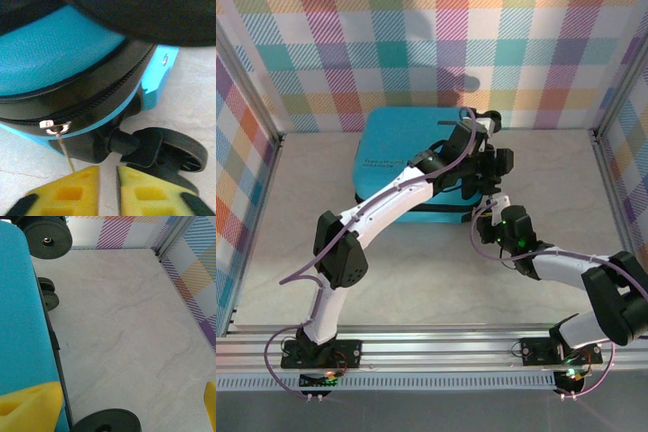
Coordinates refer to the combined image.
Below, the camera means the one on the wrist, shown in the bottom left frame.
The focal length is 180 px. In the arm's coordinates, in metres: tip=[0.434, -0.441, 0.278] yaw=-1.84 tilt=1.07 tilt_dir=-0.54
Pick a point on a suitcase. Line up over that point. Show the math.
Suitcase: pixel (13, 328)
Where the gripper would land: (64, 419)
Error right in the image ≈ -0.067 m
Error up in the image ≈ 0.033 m
Image right, in the arm's axes = (cos(yaw), sin(yaw)) = (cos(-1.84), sin(-1.84)) = (-0.266, -0.964)
Image up, in the arm's axes = (-sin(yaw), cos(yaw)) = (0.964, -0.266)
Move = error right · image right + error up · image up = -0.067 · (-0.266, -0.964) + 0.033 · (0.964, -0.266) = (0.050, 0.056) m
Target = tip + move = (0.434, -0.441) + (0.050, 0.056) = (0.484, -0.385) m
Distance to move = √(0.050² + 0.056²) = 0.075 m
Lined up already (within 0.02 m)? 0.075 ≥ 0.02, so no
